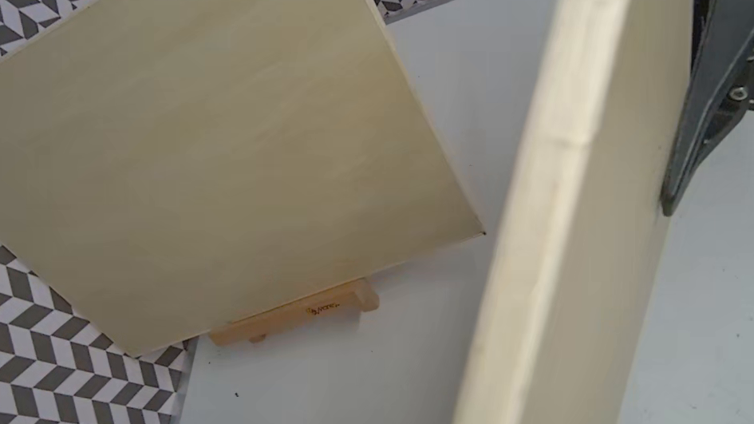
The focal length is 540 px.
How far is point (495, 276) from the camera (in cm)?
7.7
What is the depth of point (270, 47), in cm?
33.2
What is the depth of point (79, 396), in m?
0.58
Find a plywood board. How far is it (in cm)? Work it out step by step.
Position in the image: (195, 155)
Edge pixels: (96, 0), (250, 314)
Apparent span = sqrt((250 - 96)**2 + (314 - 0)**2) = 350 px
Physical span ~ 27.5 cm
Depth = focal length * physical span / apparent span = 540 * 27.5 / 350 = 42.4 cm
